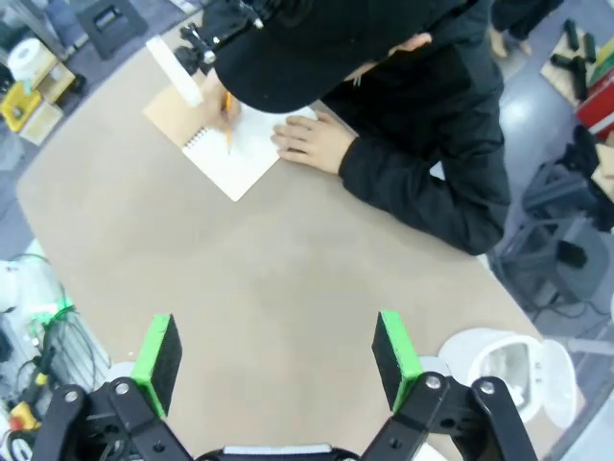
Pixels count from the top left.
**Estimate the distance between the camera and the surface at (497, 35).
(A) 0.707 m
(B) 1.531 m**
(B)

**From the viewpoint of this shot, is the surface at (596, 145) under 1.6 m away?
(A) No
(B) Yes**
(B)

**How far off is the surface at (433, 392) from whoever took this picture?
(A) 0.136 m
(B) 0.087 m**
(B)

**What's the camera depth reading for the surface at (389, 206)?
(A) 1.241 m
(B) 0.525 m
(C) 0.342 m
(D) 0.807 m**
(B)

**Say the depth of the surface at (76, 215).
(A) 1.158 m
(B) 0.288 m
(C) 0.144 m
(D) 0.578 m**
(D)

